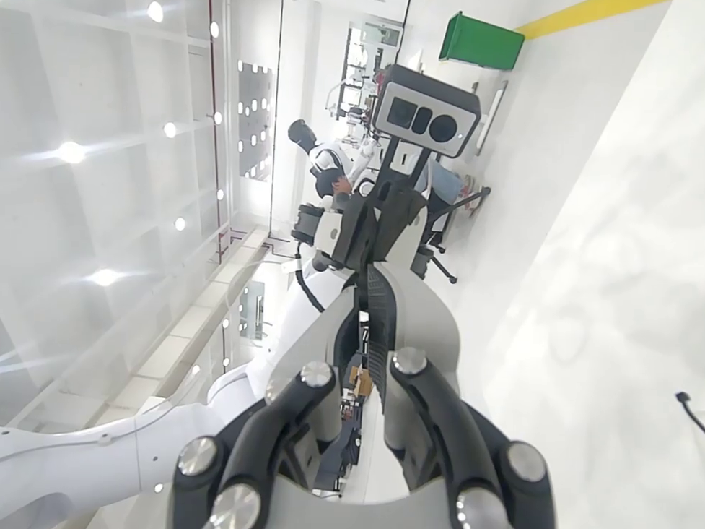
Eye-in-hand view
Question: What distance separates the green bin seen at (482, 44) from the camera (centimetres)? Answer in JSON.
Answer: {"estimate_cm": 204}

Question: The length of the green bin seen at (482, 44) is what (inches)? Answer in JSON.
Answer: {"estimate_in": 19}

